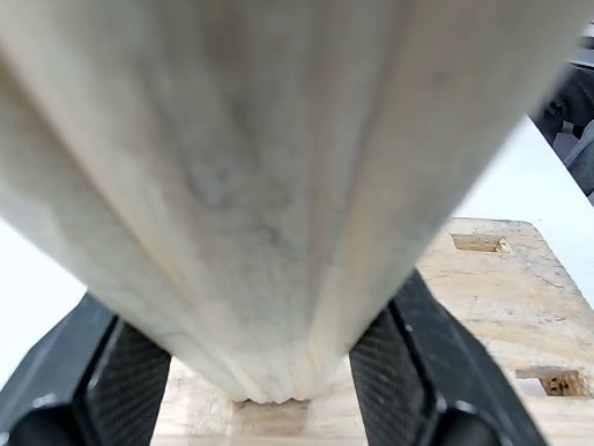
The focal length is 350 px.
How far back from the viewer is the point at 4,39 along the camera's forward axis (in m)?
0.027

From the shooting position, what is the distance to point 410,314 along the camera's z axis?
2.47 inches

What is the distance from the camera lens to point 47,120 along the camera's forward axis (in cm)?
3.1

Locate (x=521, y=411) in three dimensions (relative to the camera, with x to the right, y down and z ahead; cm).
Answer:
(3.4, 2.9, 5.6)

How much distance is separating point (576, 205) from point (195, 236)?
14.57 inches

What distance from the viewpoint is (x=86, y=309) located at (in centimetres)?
6.2

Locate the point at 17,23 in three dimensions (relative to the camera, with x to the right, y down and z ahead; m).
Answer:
(-0.022, -0.016, 0.026)

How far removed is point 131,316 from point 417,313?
0.050 m

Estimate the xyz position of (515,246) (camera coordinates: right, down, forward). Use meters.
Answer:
(0.122, 0.013, 0.207)

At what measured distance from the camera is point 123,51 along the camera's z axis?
27mm

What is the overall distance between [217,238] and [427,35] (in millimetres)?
29

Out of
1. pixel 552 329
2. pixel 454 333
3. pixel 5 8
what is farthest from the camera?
pixel 552 329

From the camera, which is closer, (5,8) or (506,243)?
(5,8)

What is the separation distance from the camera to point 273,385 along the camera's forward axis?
0.088 metres

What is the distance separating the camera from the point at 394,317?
62mm

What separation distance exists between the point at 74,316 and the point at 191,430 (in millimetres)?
67

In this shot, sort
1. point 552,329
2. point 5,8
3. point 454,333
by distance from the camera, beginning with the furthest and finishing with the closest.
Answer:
point 552,329, point 454,333, point 5,8

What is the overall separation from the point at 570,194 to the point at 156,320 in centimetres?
37.9

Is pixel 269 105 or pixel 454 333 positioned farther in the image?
pixel 454 333

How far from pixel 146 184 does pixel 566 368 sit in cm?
18.5

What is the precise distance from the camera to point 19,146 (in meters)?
0.032

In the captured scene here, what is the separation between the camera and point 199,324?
0.059m

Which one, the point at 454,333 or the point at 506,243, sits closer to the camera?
the point at 454,333
